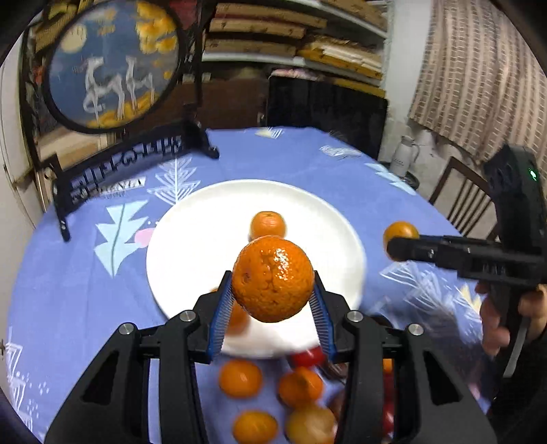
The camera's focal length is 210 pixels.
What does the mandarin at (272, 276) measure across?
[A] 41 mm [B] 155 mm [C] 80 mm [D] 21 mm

[A] 41 mm

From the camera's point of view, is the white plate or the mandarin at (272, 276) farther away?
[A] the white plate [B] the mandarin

[A] the white plate

